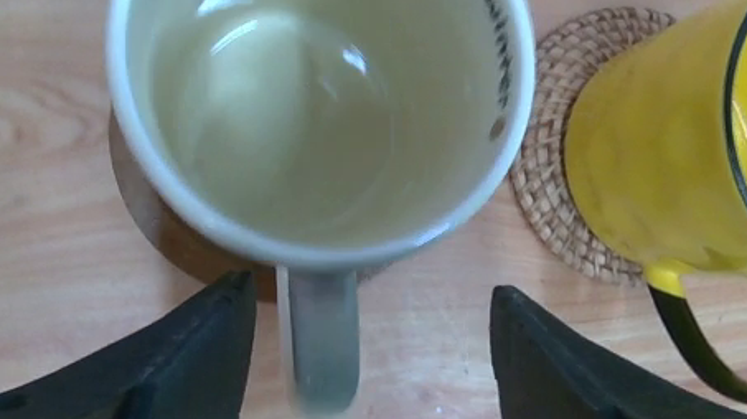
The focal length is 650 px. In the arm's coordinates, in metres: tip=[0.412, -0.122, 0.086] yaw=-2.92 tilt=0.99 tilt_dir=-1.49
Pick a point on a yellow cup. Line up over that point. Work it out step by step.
Yellow cup: pixel (728, 145)
Spot straight below the gripper: (325, 288)
Offset right in the image ~ 0.082 m
Offset up in the image ~ 0.037 m
Image right, in the arm's axes = (cos(yaw), sin(yaw)) = (cos(-2.92), sin(-2.92)) = (-0.976, -0.220)
Image up, in the arm's axes = (-sin(yaw), cos(yaw)) = (0.220, -0.976)
Move = offset right * image right + offset up * image up = 0.082 * (-0.976, -0.220) + 0.037 * (0.220, -0.976) = (-0.072, -0.054) m
New position = tip + move = (0.412, -0.122) + (-0.072, -0.054) = (0.340, -0.176) m
Length of the move = sqrt((-0.072)**2 + (-0.054)**2) = 0.090 m
Lined up already (within 0.02 m)? 0.090 >= 0.02, so no
